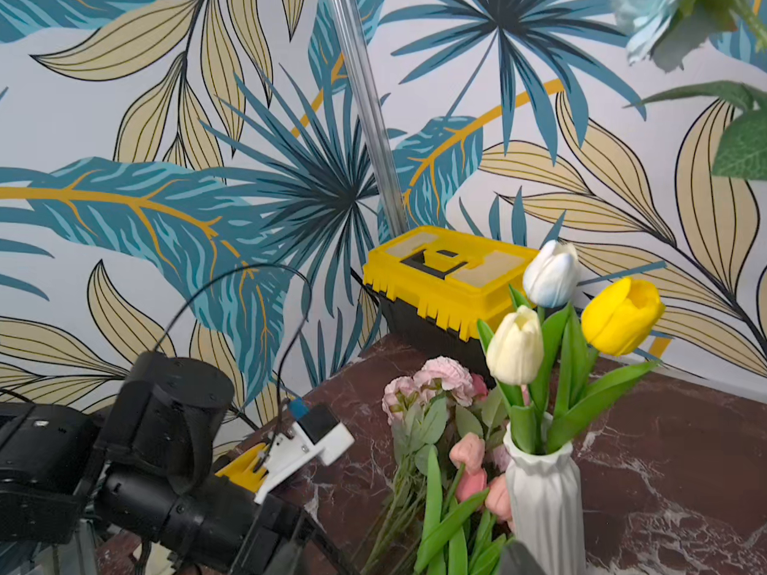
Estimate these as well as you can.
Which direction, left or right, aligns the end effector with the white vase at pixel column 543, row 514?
With respect to the fingers, the white vase at pixel column 543, row 514 is located on the right.
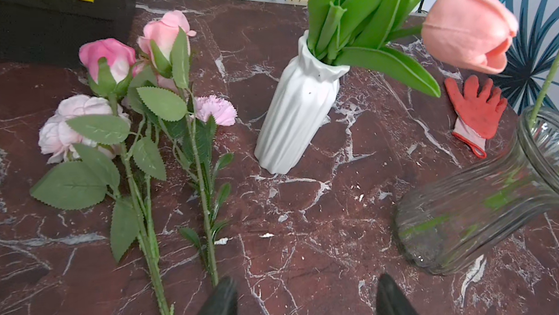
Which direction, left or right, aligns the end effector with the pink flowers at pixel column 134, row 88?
With respect to the fingers, the pink flowers at pixel column 134, row 88 is located on the left.
